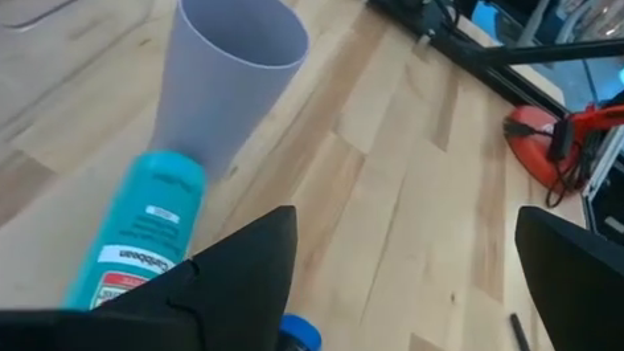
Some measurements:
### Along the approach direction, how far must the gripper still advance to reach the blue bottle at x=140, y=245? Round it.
9 cm in the pointing direction.

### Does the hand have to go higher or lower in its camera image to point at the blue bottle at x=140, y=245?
Looks like down.

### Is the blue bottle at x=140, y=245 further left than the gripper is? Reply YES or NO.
YES.

